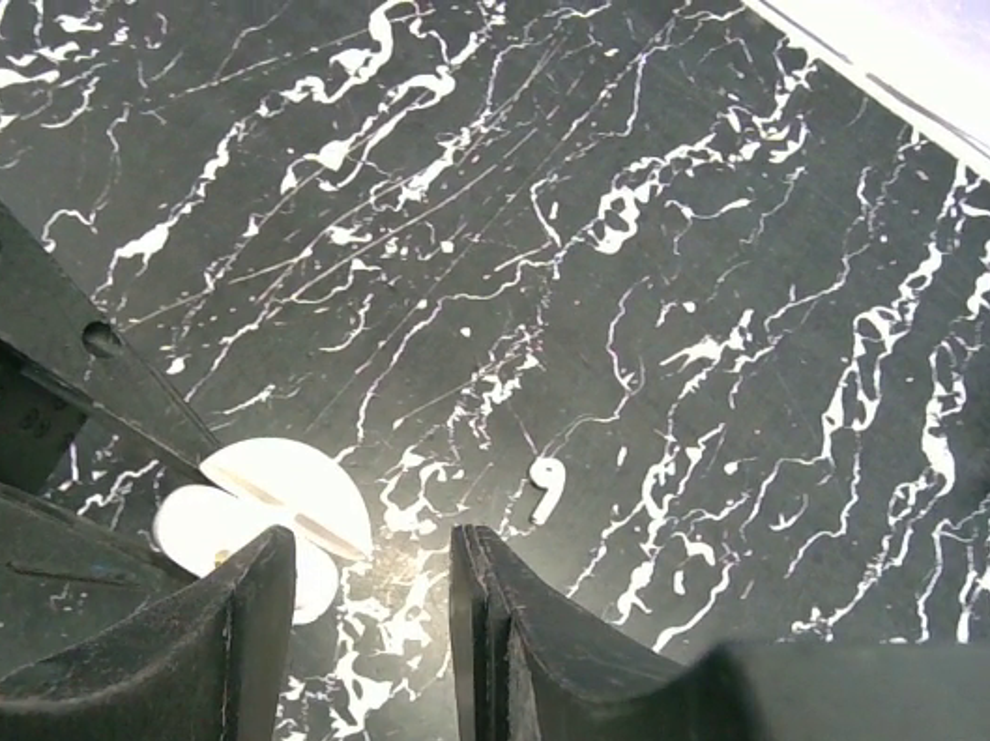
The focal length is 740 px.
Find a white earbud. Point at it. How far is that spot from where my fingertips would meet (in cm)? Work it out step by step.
Where the fingertips would meet: at (371, 539), depth ≈ 14.9 cm
White earbud: at (549, 476), depth ≈ 36.5 cm
Ahead = object depth − fingertip depth = 36.5 − 14.9 = 21.6 cm
Right of the fingertips ≈ 7.6 cm
Down from the fingertips ≈ -0.7 cm
Distance = √(ahead² + right² + down²) = √(21.6² + 7.6² + (-0.7)²) = 22.9 cm
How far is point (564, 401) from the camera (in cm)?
38.1
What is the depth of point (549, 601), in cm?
9.9
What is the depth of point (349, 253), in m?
0.385
